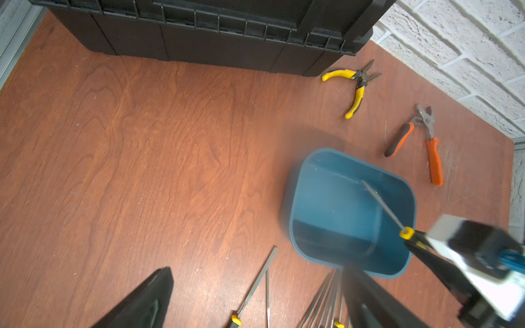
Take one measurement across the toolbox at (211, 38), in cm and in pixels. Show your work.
Actual size ~ 40.2 cm
Edge pixels: (76, 38), (369, 38)
Apparent size = 369 - 76 = 293 px
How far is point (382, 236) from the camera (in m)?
0.370
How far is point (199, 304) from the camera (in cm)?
28.4
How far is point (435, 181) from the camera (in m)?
0.442
